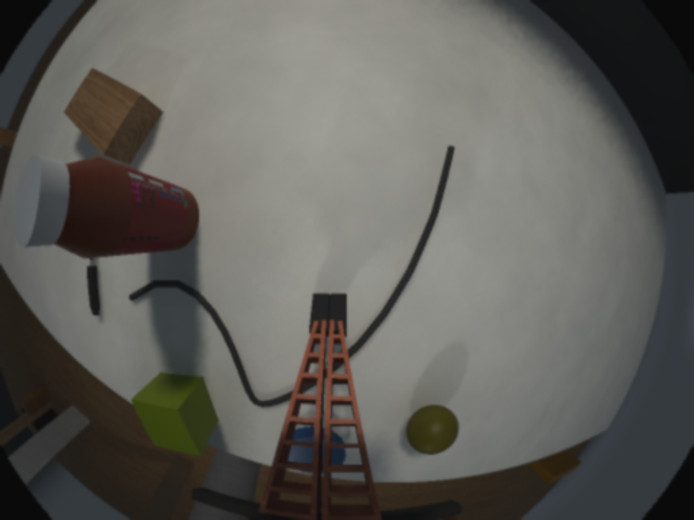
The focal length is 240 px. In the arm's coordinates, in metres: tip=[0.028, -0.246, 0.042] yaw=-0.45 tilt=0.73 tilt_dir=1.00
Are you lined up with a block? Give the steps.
Block: pixel (122, 121)
Where the gripper would land if lowered straight down: (329, 294)
Error right in the picture ≈ -0.139 m
Error up in the picture ≈ 0.114 m
Picture right, in the arm's axes = (cos(yaw), sin(yaw)) = (cos(-0.45), sin(-0.45)) = (0.900, -0.435)
Picture up, in the arm's axes = (-sin(yaw), cos(yaw)) = (0.435, 0.900)
Move = error right × picture right + error up × picture up = -0.139 × (0.900, -0.435) + 0.114 × (0.435, 0.900) = (-0.076, 0.163) m
Target = tip + move = (0.028, -0.246) + (-0.076, 0.163) = (-0.048, -0.083) m
Length of the move = √((-0.076)² + 0.163²) = 0.180 m
Lined up (within 0.02 m)? 0.180 ≥ 0.02, so no
